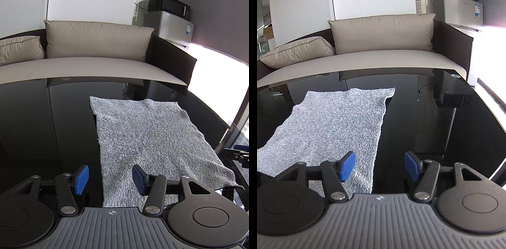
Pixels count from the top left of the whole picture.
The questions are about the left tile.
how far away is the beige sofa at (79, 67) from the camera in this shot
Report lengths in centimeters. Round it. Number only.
79
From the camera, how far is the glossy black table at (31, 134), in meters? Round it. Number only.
0.24
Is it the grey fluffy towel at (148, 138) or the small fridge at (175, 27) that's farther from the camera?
small fridge
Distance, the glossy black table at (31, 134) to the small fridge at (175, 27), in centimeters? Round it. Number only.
172
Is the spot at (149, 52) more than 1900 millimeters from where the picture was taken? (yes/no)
no
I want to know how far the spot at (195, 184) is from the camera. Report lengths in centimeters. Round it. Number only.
9
